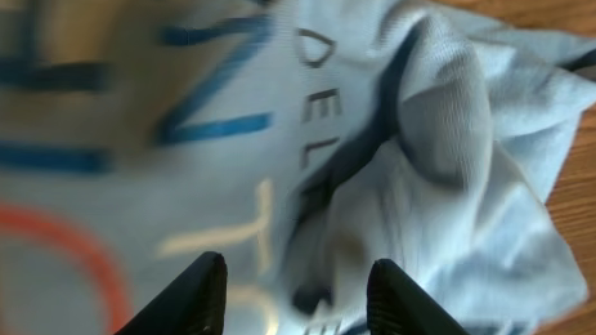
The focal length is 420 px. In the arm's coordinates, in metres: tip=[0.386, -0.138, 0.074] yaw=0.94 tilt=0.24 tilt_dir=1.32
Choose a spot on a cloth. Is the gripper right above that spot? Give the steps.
Cloth: pixel (303, 162)
Where the gripper would land: (269, 190)
Gap right in the picture ≈ 0.012 m
Gap up in the picture ≈ 0.005 m
Picture right, in the arm's axes = (cos(yaw), sin(yaw)) = (cos(0.94), sin(0.94)) = (0.590, 0.808)
Picture up, in the arm's axes = (-sin(yaw), cos(yaw)) = (-0.808, 0.590)
Move = gap right × picture right + gap up × picture up = 0.012 × (0.590, 0.808) + 0.005 × (-0.808, 0.590) = (0.003, 0.013) m
New position = tip + move = (0.386, -0.138) + (0.003, 0.013) = (0.389, -0.125) m
Length of the move = √(0.003² + 0.013²) = 0.013 m
Lined up (within 0.02 m)? 0.013 < 0.02, so yes
